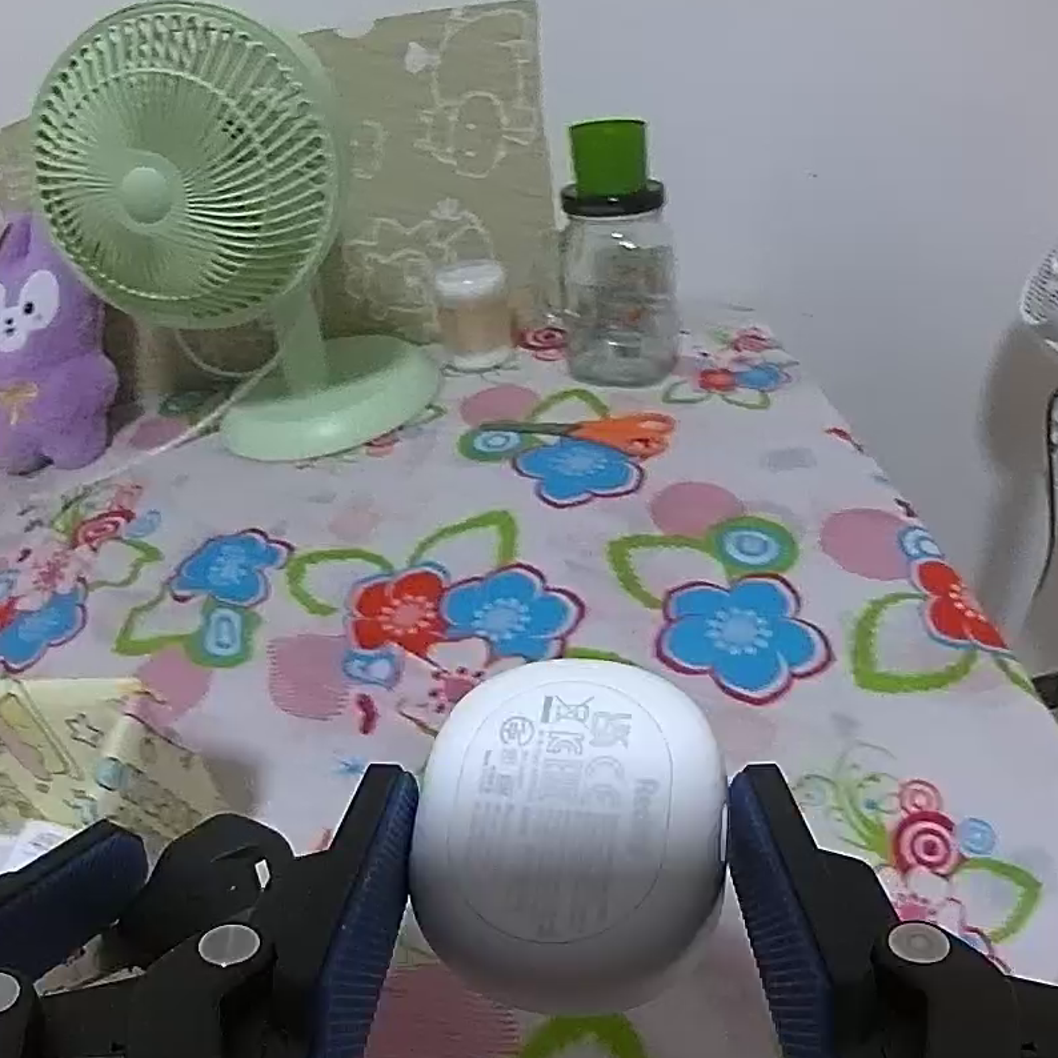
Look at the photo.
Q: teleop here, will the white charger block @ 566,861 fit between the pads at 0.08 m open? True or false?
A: True
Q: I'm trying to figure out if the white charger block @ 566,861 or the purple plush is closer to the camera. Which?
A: The white charger block
